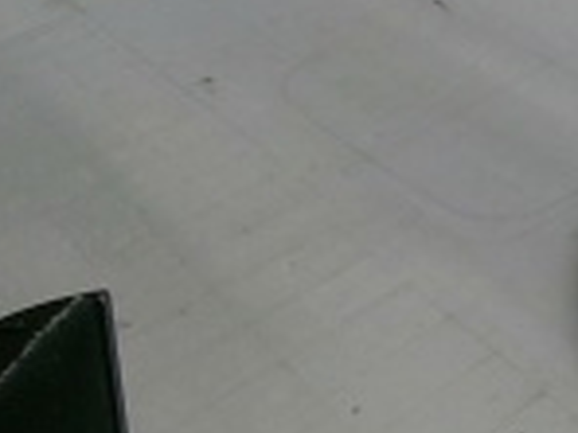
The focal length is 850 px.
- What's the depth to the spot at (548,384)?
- ~0.221 meters.
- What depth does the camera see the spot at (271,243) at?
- ~0.287 meters.
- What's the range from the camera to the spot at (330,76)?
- ~0.368 meters.
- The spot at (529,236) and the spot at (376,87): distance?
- ~0.112 meters.
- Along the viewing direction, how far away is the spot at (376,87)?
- ~0.356 meters.
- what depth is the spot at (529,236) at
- ~0.270 meters.
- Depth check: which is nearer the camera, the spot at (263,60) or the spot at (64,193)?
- The spot at (64,193).
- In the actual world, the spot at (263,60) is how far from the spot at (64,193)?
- ~0.110 meters.
